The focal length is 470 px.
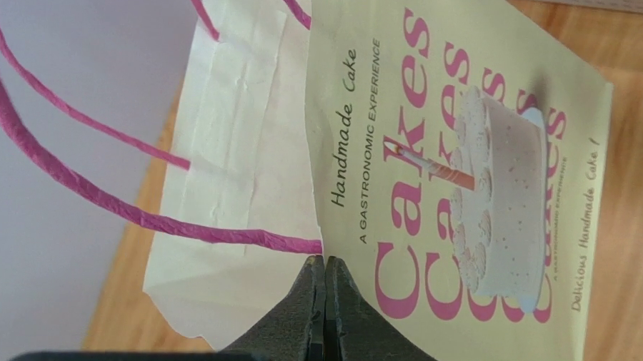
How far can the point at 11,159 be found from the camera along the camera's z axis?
0.50 meters

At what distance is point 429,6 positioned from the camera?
0.672 feet

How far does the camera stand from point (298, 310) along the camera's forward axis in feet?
0.31

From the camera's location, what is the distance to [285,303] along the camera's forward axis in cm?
10.0

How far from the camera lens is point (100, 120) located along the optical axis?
57.9 centimetres

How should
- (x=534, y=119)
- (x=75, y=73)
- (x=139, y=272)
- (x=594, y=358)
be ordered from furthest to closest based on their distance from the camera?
(x=139, y=272), (x=75, y=73), (x=594, y=358), (x=534, y=119)

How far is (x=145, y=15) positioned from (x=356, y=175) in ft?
1.74

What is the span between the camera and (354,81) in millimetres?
169

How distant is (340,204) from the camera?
0.16 meters

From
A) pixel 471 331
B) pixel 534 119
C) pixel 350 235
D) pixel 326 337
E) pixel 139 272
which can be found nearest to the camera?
pixel 326 337

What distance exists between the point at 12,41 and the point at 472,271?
19.67 inches

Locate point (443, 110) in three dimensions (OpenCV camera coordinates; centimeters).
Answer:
(5.4, -3.1, 20.6)

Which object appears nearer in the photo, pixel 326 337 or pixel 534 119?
pixel 326 337

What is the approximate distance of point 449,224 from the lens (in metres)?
0.20

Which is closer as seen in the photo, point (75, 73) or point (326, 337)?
point (326, 337)

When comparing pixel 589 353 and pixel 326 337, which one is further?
pixel 589 353

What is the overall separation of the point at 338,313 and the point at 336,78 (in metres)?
0.09

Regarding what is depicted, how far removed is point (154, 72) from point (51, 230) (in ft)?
0.78

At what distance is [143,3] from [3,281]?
0.37 meters

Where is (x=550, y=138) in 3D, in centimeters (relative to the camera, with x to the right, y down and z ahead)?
(14.1, -2.6, 28.4)

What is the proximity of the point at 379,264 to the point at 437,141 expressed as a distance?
2.60 inches

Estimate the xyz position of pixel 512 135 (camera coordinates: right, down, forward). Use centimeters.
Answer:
(10.3, -2.4, 25.0)

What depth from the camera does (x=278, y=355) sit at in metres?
0.07
